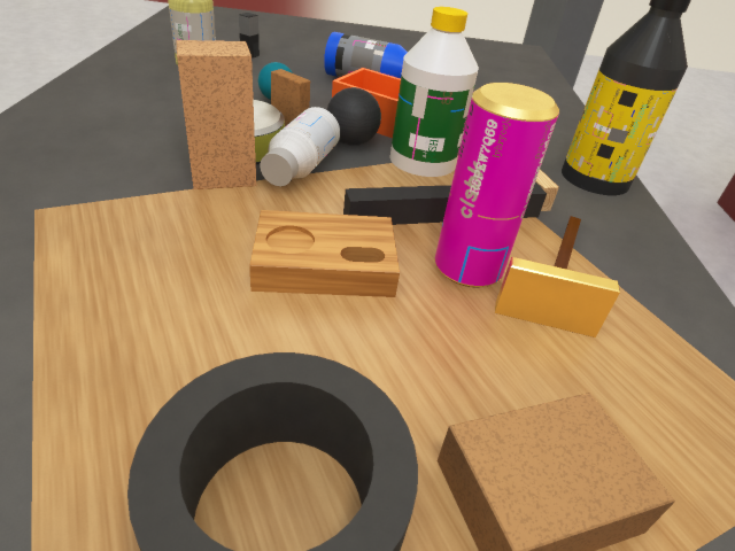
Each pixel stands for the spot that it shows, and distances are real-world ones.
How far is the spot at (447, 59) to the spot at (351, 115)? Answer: Around 10.7 cm.
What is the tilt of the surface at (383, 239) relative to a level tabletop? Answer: Around 0°.
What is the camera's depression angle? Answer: Around 39°.
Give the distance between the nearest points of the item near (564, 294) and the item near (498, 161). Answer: Around 1.4 cm.
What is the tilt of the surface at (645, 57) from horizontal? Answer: Around 58°.
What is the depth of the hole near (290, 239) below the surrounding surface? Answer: Around 0.4 cm.
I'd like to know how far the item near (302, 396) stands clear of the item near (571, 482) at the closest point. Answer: Around 2.6 cm.
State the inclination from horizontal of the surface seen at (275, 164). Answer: Around 90°.
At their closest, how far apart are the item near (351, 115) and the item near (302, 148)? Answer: Around 0.6 cm.
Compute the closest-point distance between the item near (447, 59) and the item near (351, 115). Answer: Around 1.7 cm.
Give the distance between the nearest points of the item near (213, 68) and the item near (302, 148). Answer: Around 0.5 cm.
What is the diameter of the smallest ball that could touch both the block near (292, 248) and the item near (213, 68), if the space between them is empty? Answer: Around 7.3 cm.
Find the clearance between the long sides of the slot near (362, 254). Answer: Around 1.7 cm.
